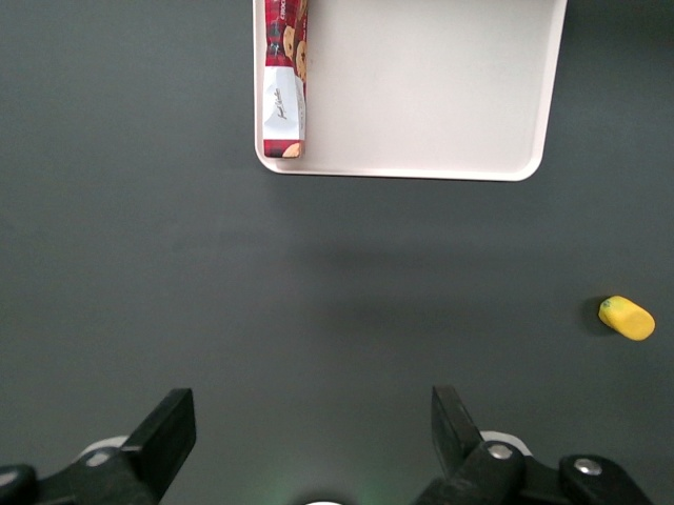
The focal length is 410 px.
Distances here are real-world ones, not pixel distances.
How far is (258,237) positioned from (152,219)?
0.14 metres

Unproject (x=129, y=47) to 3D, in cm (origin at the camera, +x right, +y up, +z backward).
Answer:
(-24.5, 24.5, -47.1)

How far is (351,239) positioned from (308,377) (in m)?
0.22

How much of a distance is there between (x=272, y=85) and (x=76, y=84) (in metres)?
0.25

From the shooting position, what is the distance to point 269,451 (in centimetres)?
64.0

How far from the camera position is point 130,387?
592 millimetres

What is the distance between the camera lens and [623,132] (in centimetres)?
54.2

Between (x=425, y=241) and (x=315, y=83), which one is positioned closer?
(x=315, y=83)

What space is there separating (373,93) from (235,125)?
0.17m

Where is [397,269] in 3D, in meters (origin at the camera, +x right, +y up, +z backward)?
(0.080, -0.016, -0.572)

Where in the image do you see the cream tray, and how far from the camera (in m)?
(421, 95), 0.510 m

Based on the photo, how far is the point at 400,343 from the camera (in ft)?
1.98

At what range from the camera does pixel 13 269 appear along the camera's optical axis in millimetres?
531

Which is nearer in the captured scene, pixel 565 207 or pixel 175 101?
pixel 175 101

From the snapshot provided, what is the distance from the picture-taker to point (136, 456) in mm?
111

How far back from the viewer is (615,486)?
88 mm

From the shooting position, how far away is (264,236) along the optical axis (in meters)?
0.55

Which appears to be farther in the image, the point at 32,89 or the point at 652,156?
the point at 652,156
